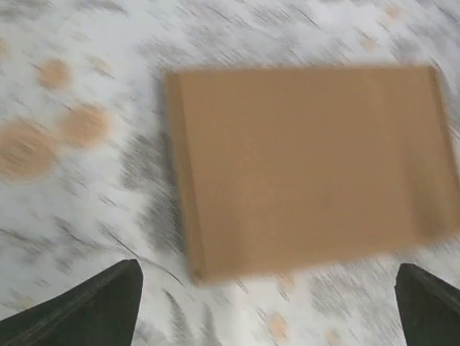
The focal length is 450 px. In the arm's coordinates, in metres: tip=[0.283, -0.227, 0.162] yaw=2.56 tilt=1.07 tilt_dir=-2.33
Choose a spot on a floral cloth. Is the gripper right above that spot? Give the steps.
Floral cloth: at (3, 187)
Spot straight below the gripper: (208, 279)
Gap right in the image ≈ -0.122 m
Gap up in the image ≈ 0.054 m
Image right, in the arm's axes = (cos(yaw), sin(yaw)) = (cos(2.56), sin(2.56)) = (-0.836, 0.549)
Image up, in the arm's axes = (-sin(yaw), cos(yaw)) = (-0.549, -0.836)
Move = gap right × image right + gap up × image up = -0.122 × (-0.836, 0.549) + 0.054 × (-0.549, -0.836) = (0.072, -0.112) m
Goal = tip + move = (0.283, -0.227) + (0.072, -0.112) = (0.355, -0.339) m
Distance to move = √(0.072² + (-0.112)²) = 0.133 m
Lined up (within 0.02 m)? 0.133 ≥ 0.02, so no
